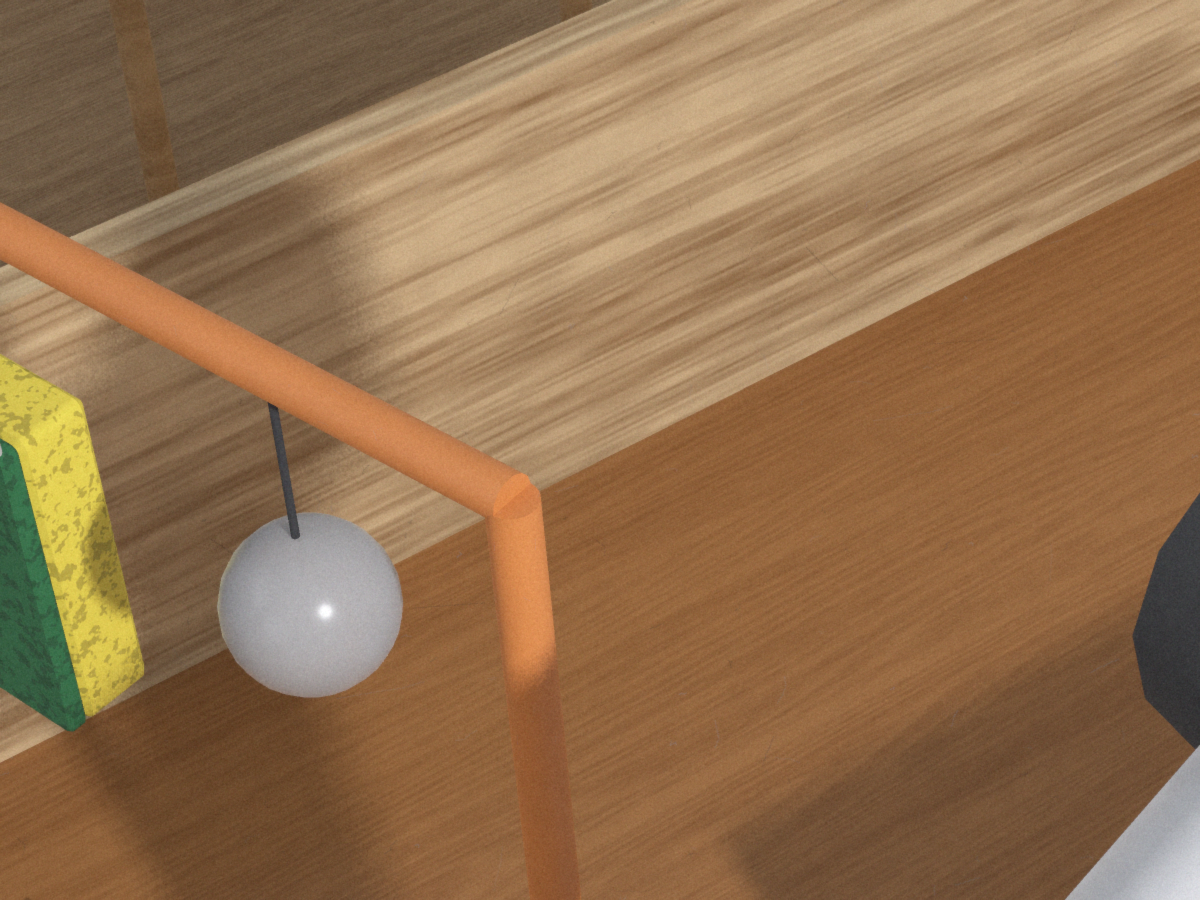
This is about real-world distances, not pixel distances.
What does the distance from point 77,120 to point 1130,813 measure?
180.2 cm

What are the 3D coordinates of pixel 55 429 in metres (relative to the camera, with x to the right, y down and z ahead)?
(-0.139, -0.005, 0.802)

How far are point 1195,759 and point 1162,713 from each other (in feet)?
0.091

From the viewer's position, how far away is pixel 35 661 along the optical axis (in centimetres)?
84.8

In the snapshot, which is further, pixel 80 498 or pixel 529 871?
pixel 80 498

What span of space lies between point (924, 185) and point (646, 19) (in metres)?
0.203

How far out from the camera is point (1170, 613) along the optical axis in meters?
0.491

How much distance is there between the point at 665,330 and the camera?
1.331 metres

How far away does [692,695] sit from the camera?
1.248 metres

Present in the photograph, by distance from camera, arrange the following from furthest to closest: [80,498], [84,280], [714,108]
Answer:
[714,108] > [80,498] > [84,280]

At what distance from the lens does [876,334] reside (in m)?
1.404

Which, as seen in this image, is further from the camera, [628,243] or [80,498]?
[628,243]

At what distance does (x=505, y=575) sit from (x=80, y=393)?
0.538 metres

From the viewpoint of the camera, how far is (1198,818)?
46.7cm

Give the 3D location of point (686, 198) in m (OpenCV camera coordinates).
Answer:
(0.036, -0.103, 1.294)

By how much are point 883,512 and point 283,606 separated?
2.097 feet

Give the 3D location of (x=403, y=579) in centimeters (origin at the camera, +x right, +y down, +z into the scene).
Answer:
(-8.2, 5.4, 130.7)

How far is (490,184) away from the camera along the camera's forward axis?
4.019 feet

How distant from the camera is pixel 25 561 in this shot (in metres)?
0.815

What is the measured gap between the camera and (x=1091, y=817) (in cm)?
118.9

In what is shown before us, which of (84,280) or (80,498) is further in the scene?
(80,498)

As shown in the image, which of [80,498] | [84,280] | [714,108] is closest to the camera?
[84,280]

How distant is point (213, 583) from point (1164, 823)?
0.823 metres
